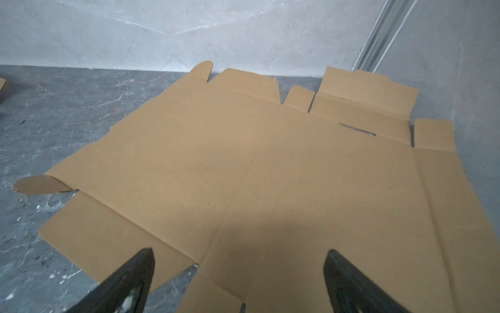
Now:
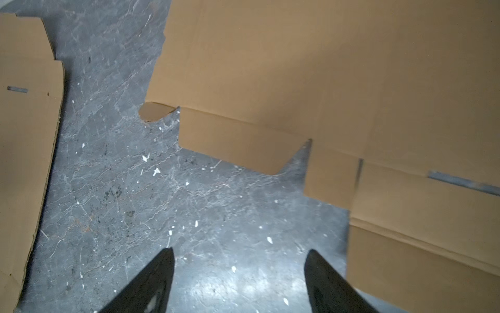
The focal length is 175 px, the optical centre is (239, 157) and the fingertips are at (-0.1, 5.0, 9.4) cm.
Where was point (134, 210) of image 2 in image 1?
out of view
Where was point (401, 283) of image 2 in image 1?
out of view
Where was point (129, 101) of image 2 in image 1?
[27, 168]
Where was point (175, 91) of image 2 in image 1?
[84, 174]
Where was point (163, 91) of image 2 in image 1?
[72, 170]
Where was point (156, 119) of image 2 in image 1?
[36, 194]
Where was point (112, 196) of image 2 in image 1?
out of view
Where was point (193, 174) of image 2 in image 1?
[30, 282]
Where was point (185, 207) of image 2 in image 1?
out of view
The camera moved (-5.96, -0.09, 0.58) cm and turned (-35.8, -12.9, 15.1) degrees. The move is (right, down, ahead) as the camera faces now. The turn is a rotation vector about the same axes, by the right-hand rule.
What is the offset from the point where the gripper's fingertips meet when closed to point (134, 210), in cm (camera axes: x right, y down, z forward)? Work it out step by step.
Same point in image 1: out of view, so can't triangulate
Depth by eye ≈ 22.9 cm
Right of the camera ≈ -13.6 cm
Down from the camera ≈ 6.5 cm
From the fingertips = (right, down, depth) - fingertips = (-13.6, 6.5, 22.9) - (-0.1, 5.0, 9.4) = (-13.5, 1.5, 13.5) cm
Between the fingers? no
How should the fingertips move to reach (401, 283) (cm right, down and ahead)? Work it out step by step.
Same point in image 1: out of view, so can't triangulate
Depth by eye ≈ 15.4 cm
Right of the camera ≈ 14.3 cm
Down from the camera ≈ 10.4 cm
From the fingertips = (right, down, depth) - fingertips = (14.3, 10.4, 15.4) - (-0.1, 5.0, 9.4) = (14.4, 5.4, 6.0) cm
Between the fingers? no
